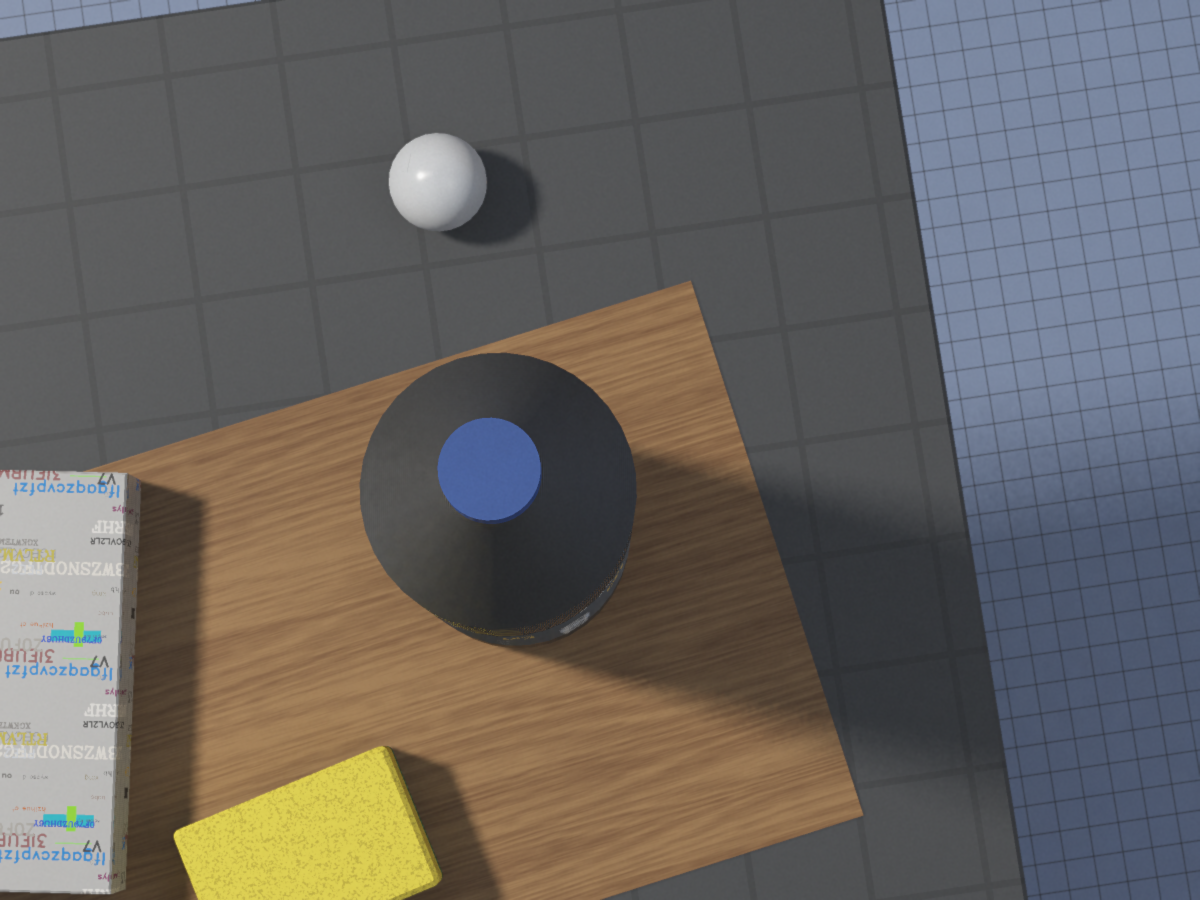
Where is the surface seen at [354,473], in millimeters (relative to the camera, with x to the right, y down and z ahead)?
(-97, 9, 1180)

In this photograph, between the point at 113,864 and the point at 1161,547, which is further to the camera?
the point at 1161,547

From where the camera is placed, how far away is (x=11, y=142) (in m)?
1.193

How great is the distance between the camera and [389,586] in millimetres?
1176

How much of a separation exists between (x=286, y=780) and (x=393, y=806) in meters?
0.055

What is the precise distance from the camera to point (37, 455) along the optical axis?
1.181m

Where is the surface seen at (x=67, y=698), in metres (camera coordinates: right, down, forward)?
(-0.203, 0.095, 1.136)

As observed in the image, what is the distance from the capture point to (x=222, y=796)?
3.833 ft

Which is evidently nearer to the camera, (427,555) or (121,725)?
(427,555)

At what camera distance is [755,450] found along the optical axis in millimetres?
1182

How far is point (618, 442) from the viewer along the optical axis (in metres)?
0.942

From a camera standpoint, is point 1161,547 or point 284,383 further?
point 1161,547

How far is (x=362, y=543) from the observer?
3.863 ft

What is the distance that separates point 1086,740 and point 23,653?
1080 millimetres

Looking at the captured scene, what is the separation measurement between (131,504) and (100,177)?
0.445 feet

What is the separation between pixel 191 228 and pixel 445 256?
0.102 m

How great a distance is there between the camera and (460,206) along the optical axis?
45.64 inches
